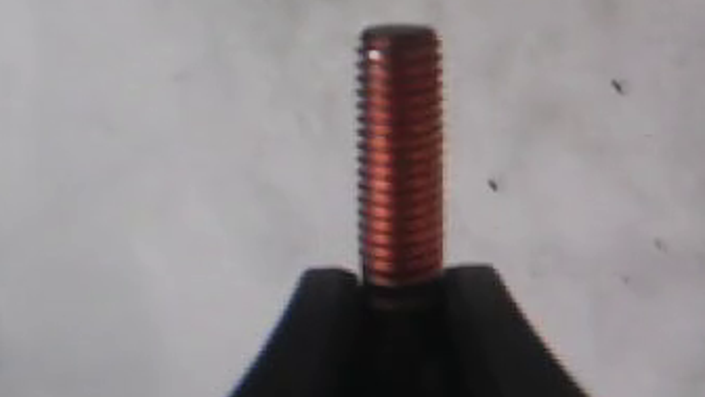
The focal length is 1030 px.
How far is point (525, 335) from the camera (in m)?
0.097
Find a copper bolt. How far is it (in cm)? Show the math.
Position in the image: (399, 57)
Edge pixels: (400, 26), (400, 284)
Apparent size = 284 − 26 = 258 px
Real size ≈ 2.7 cm
Depth = focal length × real size / apparent size = 1030 × 2.7 / 258 = 10.8 cm
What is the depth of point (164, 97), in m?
0.270
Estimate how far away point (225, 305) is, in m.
0.279
